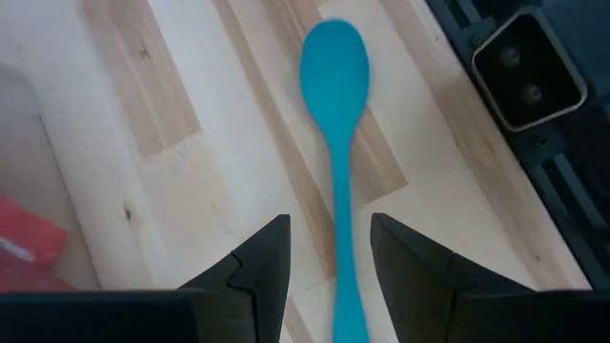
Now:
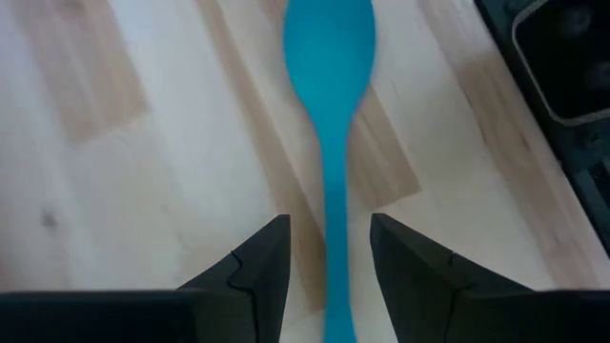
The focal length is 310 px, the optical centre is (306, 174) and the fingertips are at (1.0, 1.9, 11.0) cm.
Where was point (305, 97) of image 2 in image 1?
[317, 117]
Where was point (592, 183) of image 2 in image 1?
[545, 175]
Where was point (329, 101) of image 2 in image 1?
[335, 119]
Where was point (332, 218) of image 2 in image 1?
[339, 209]
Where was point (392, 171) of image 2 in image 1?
[385, 170]
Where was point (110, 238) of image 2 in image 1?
[173, 228]
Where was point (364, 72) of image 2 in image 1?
[361, 96]
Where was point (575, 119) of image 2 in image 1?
[521, 127]
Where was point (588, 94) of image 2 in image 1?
[528, 109]
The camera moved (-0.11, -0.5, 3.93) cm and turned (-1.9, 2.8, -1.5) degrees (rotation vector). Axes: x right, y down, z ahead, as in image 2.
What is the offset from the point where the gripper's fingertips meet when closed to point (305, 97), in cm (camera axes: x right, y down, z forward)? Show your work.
Same point in image 1: (317, 117)
Lens distortion: small
With the camera's turn undone = (317, 117) rotated by (1.9, -2.8, 1.5) degrees = (304, 106)
Disparity in y = 106 - 97 = 9 px, too small to triangulate
Estimated depth ≈ 12.2 cm
Right of the camera = (x - centre x) · depth / focal length = (305 - 306) · 12.2 / 310 = 0.0 cm
Down from the camera = (y - centre y) · depth / focal length = (97 - 174) · 12.2 / 310 = -3.0 cm
From the fingertips = (right, down, depth) - fingertips = (0.0, -3.0, 12.2) - (1.0, 1.9, 11.0) = (-1.0, -4.9, 1.2) cm
Between the fingers? no
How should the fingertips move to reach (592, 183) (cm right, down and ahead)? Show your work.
Same point in image 1: (545, 175)
Lens distortion: small
With the camera's turn undone = (545, 175) rotated by (1.9, -2.8, 1.5) degrees = (522, 171)
Disparity in x = 522 - 592 = -70 px
Pixels from centre = 522 - 306 = 216 px
Depth = (focal length · move right - pixels from centre · move ahead) / disparity = (310 · (-0.11) - 216 · 3.93) / (-70) = (-34.1 - 848.88) / (-70) = -882.98 / (-70) = 12.6 cm
Right of the camera ≈ 11.8 cm
Down from the camera ≈ 0.4 cm
From the fingertips = (right, down, depth) - fingertips = (11.8, 0.4, 12.6) - (1.0, 1.9, 11.0) = (10.8, -1.5, 1.6) cm
Between the fingers? no
